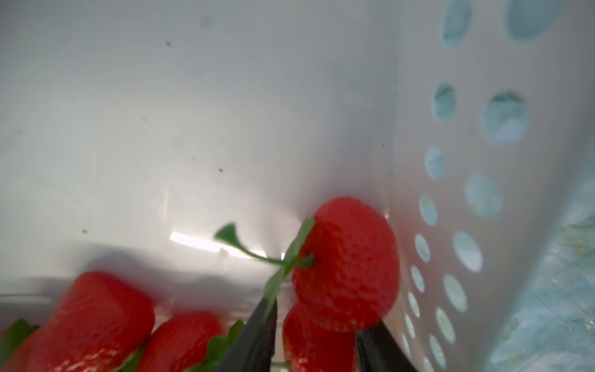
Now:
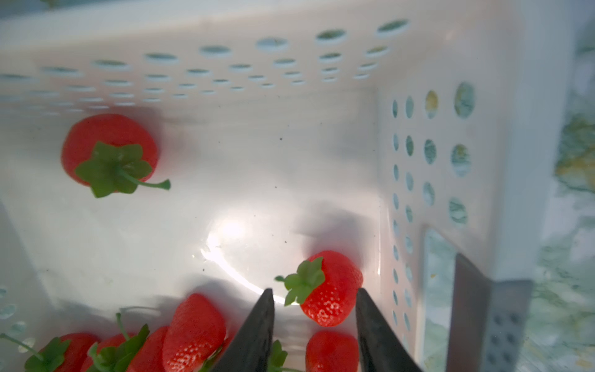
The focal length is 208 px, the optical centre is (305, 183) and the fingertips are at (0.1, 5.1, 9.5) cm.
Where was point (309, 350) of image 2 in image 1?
[287, 331]
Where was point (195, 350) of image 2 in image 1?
[82, 364]
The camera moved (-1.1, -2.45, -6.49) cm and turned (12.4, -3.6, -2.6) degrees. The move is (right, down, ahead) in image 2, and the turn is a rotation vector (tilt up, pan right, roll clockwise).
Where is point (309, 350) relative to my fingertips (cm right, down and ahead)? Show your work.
Same point in image 1: (287, 331)
Lens distortion: small
Without the rotation = (287, 331) rotated by (-12.4, 3.6, 2.6) degrees = (289, 411)
Disparity in y = 411 - 350 = 61 px
Pixels from centre = 411 - 183 = 228 px
Depth = (focal length * move down - pixels from centre * move ahead) / disparity = (208 * (-2.45) - 228 * (-6.49)) / 61 = (-509.6 - (-1479.72)) / 61 = 970.12 / 61 = 15.9 cm
Right of the camera: about 0.2 cm
Down from the camera: about 12.0 cm
From the fingertips = (right, down, depth) - fingertips = (0.2, 12.0, 15.9) - (0.1, 5.1, 9.5) = (0.1, 6.9, 6.4) cm
Between the fingers? no
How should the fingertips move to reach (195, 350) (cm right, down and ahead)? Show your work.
Same point in image 1: (82, 364)
Lens distortion: small
Without the rotation = (82, 364) rotated by (-12.4, 3.6, 2.6) degrees = (50, 430)
Disparity in x = 50 - 195 = -145 px
Pixels from centre = 50 - 305 = -255 px
Depth = (focal length * move right - pixels from centre * move ahead) / disparity = (208 * (-1.1) - (-255) * (-6.49)) / (-145) = (-228.8 - 1654.95) / (-145) = -1883.75 / (-145) = 13.0 cm
Right of the camera: about -7.0 cm
Down from the camera: about 9.8 cm
From the fingertips = (right, down, depth) - fingertips = (-7.0, 9.8, 13.0) - (0.1, 5.1, 9.5) = (-7.1, 4.7, 3.5) cm
Between the fingers? no
